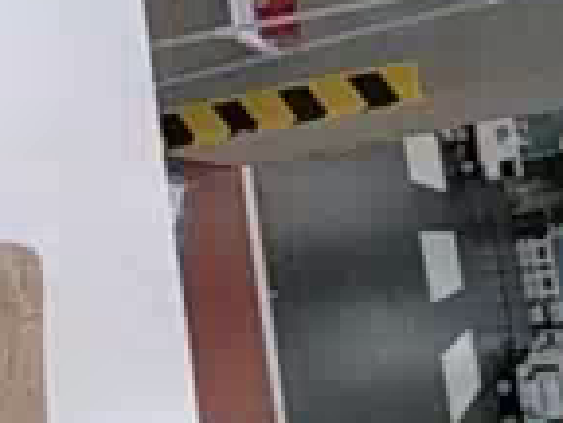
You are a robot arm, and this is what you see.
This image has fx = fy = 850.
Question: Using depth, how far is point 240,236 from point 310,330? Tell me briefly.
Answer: Estimated: 0.83 m.

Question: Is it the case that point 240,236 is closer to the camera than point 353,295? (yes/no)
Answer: yes

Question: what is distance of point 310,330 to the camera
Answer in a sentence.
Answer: It's roughly 3.84 m from the lens.

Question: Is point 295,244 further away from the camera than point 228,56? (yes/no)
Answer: yes

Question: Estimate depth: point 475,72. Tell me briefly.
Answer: About 2.08 m from the camera.

